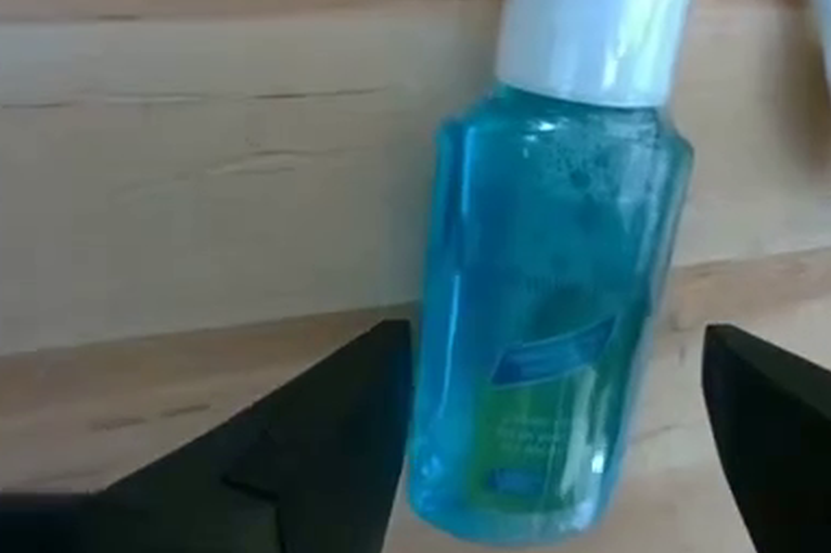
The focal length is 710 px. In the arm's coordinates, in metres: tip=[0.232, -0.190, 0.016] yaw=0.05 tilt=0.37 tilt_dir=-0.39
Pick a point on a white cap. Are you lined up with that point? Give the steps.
White cap: at (595, 14)
Where the gripper would land: (559, 349)
Error right in the picture: about 0.001 m
Error up in the picture: about 0.052 m
Picture right, in the arm's axes = (cos(yaw), sin(yaw)) = (cos(0.05), sin(0.05)) = (0.999, 0.050)
Picture up, in the arm's axes = (-sin(yaw), cos(yaw)) = (-0.050, 0.999)
Move = error right * picture right + error up * picture up = 0.001 * (0.999, 0.050) + 0.052 * (-0.050, 0.999) = (-0.002, 0.052) m
Target = tip + move = (0.232, -0.190) + (-0.002, 0.052) = (0.230, -0.138) m
Distance to move = sqrt((-0.002)^2 + 0.052^2) = 0.052 m
Lined up (within 0.02 m)? 0.052 >= 0.02, so no
